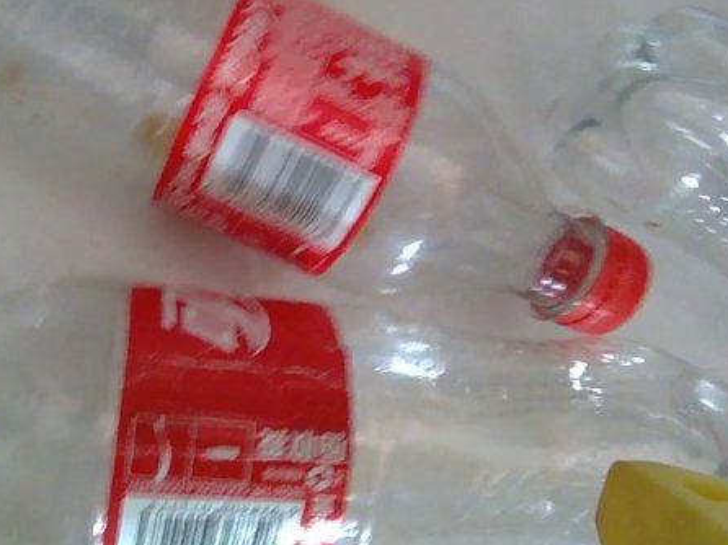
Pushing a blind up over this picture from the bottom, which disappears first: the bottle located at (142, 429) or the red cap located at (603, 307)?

The bottle.

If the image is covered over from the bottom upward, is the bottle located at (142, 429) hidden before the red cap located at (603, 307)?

Yes.

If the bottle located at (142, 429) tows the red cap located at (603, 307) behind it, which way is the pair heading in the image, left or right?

Left.

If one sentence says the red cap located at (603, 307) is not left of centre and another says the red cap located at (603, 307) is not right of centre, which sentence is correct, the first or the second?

The first.

